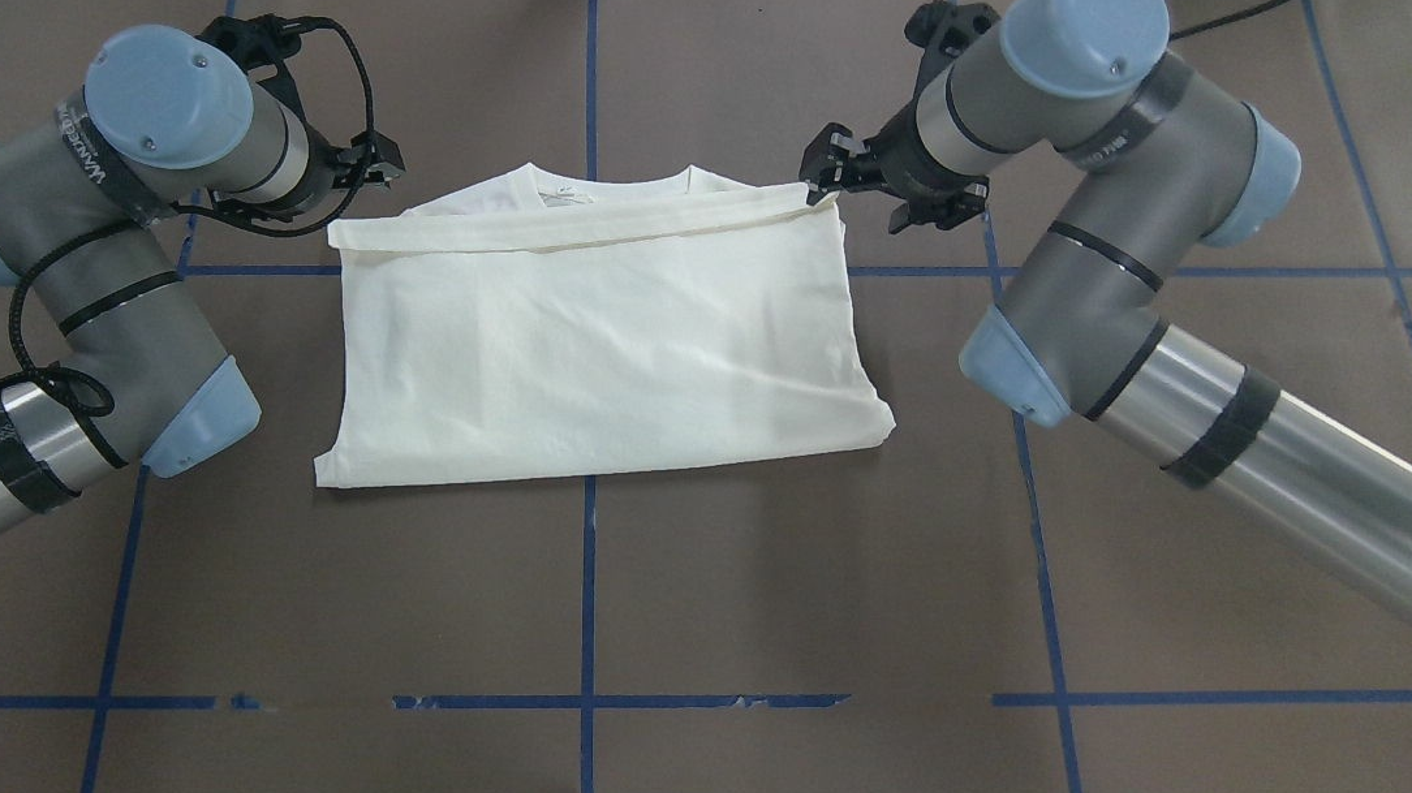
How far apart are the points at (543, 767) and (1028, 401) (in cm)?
46.7
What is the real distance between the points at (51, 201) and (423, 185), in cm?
44.7
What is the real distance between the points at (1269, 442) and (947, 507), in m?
0.327
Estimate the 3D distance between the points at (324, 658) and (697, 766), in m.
0.321
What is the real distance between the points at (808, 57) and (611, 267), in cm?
33.3
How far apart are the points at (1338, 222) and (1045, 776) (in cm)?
65.1
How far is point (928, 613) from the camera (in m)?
0.789
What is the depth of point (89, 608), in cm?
78.3
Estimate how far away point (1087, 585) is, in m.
0.794
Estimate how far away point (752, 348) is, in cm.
85.8
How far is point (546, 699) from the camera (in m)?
0.758
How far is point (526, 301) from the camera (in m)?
0.876
